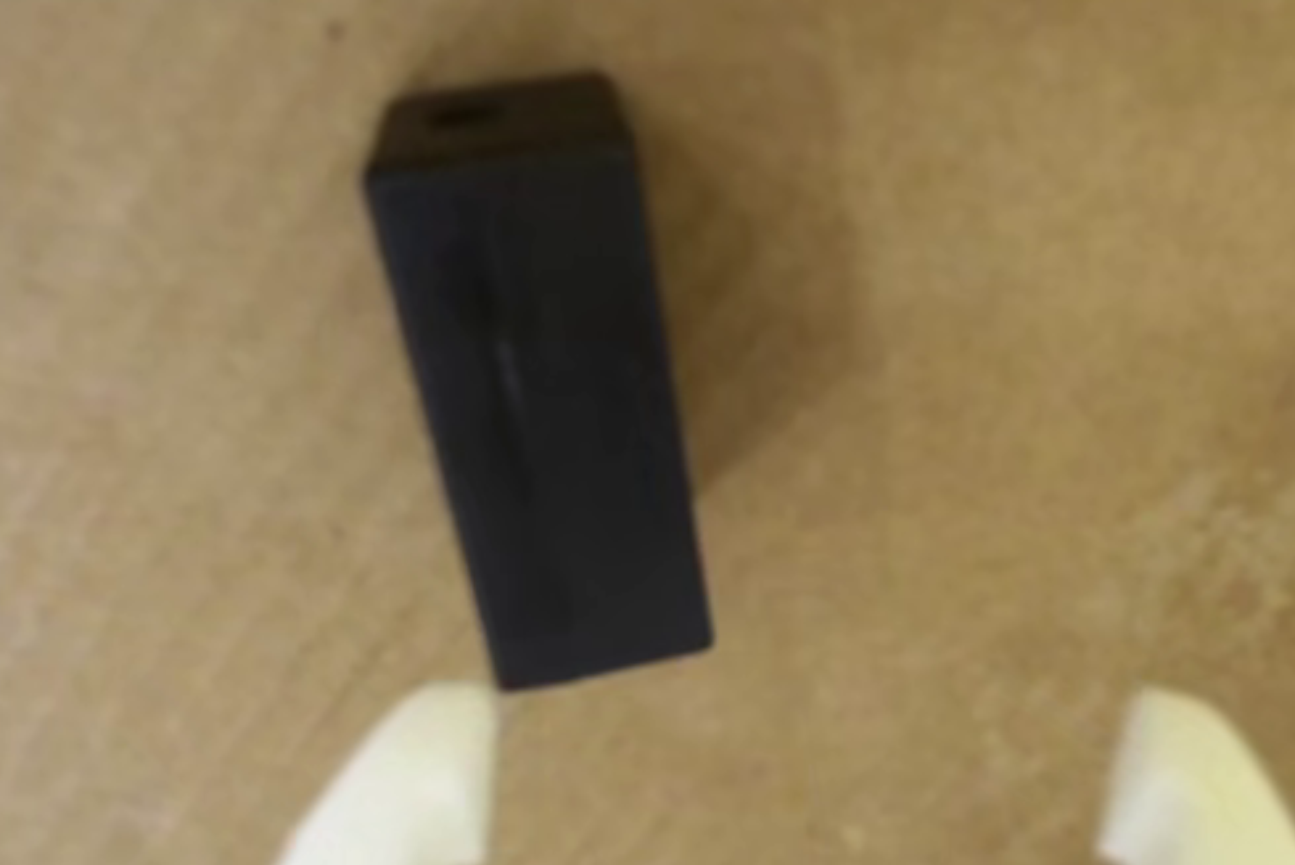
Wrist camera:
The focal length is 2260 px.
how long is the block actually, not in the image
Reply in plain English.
Roughly 1.7 inches.

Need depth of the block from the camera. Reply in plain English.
It's 5.8 inches away.

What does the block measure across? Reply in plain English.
Somewhere near 0.6 inches.

